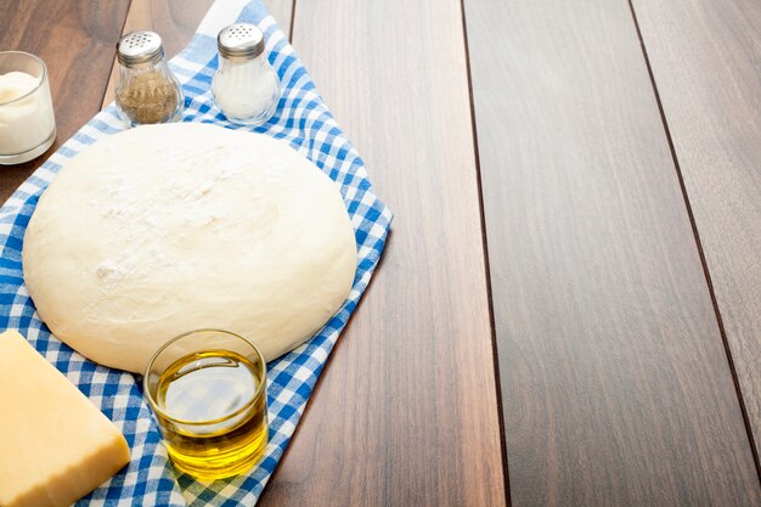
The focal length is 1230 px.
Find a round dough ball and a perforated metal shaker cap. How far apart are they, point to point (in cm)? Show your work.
Round dough ball: pixel (186, 244), depth: about 80.2 cm
Perforated metal shaker cap: pixel (140, 49), depth: about 89.8 cm
Gap across the image: about 15.1 cm
Depth gap = 89.8 - 80.2 = 9.6 cm
Total distance = sqrt(gap across the image^2 + depth gap^2) = sqrt(15.1^2 + 9.6^2) = 17.9 cm
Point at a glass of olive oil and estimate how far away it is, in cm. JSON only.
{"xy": [209, 401], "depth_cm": 74.2}
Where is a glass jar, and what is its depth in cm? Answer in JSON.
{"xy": [244, 77], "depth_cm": 93.3}
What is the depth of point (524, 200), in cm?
92.0
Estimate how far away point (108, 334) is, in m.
0.788
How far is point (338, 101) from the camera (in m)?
0.987
